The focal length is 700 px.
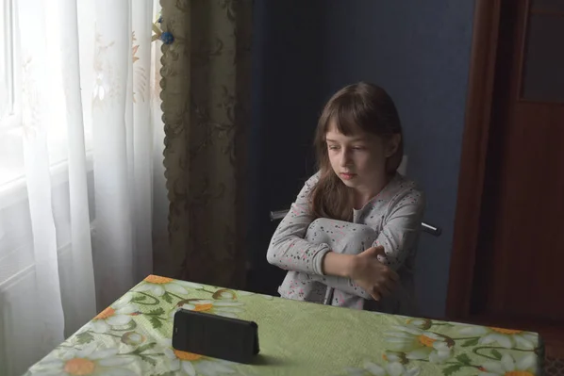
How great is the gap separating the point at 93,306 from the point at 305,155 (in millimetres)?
1287

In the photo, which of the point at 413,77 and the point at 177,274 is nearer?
the point at 177,274

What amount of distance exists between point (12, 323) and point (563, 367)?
6.34 ft

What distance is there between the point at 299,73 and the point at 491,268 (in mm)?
1118

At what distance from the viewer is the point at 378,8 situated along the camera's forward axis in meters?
2.68

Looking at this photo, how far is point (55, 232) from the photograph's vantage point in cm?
162

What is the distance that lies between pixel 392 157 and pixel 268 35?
1.32 m

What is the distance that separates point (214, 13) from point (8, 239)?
3.36ft

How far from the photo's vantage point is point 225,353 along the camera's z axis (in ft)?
3.56

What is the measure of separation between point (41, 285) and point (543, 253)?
2.00 m

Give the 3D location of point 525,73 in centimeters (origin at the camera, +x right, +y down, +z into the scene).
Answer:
(93, -44, 268)

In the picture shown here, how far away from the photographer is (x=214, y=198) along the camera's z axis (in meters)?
2.36

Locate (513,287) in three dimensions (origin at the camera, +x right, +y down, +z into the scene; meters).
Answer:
(0.95, 0.41, 2.88)

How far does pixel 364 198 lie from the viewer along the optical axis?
5.12 feet

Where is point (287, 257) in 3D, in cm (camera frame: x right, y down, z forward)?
(1, 14, 146)

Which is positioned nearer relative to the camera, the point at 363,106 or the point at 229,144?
the point at 363,106

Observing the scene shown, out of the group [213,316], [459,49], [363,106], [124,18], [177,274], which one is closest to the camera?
[213,316]

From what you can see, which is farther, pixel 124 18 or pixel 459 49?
pixel 459 49

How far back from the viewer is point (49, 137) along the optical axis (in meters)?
1.70

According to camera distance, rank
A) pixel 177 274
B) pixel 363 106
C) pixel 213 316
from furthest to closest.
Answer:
pixel 177 274 > pixel 363 106 > pixel 213 316

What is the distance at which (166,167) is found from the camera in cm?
209

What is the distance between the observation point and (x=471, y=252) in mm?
2783

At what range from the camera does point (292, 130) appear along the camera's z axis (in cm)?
283
